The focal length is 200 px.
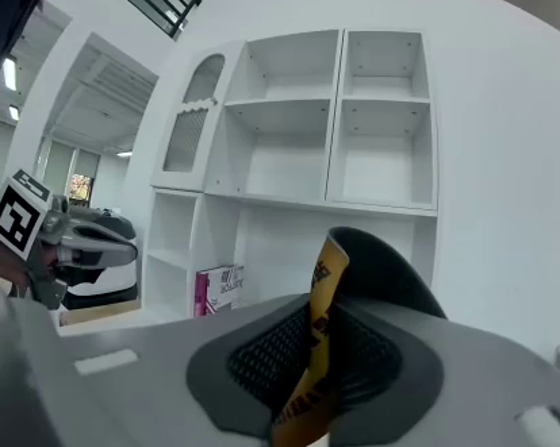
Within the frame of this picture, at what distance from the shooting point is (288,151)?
817 mm

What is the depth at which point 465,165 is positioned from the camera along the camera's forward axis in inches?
20.04

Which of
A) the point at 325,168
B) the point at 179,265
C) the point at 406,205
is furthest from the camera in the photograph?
the point at 179,265

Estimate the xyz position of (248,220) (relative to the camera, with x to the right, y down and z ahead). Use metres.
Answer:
(-0.143, -0.011, 0.934)

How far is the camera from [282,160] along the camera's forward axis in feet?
2.722

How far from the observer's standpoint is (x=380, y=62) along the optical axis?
22.90 inches

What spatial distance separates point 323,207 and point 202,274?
45.8 centimetres

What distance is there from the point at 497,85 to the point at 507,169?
0.387 meters

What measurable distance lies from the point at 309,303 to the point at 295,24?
4.676ft

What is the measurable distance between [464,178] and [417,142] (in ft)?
0.732

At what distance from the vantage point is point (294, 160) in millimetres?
807

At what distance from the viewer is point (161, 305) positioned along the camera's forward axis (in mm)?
855

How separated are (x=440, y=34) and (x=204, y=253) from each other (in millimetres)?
1400

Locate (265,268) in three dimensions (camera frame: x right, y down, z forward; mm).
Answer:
(-63, 191, 890)

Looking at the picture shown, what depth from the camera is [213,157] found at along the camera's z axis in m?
0.676

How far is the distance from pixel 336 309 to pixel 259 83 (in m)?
0.987

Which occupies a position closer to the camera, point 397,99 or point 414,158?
point 397,99

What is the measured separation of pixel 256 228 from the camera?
915 millimetres

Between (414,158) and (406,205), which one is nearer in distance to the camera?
(406,205)

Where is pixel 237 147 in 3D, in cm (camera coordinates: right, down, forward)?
(-17.6, -29.4, 78.1)

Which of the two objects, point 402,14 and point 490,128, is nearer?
point 490,128

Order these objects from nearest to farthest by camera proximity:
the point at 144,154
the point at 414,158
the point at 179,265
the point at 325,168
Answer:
the point at 325,168 → the point at 414,158 → the point at 179,265 → the point at 144,154

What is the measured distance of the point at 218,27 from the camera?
48.92 inches
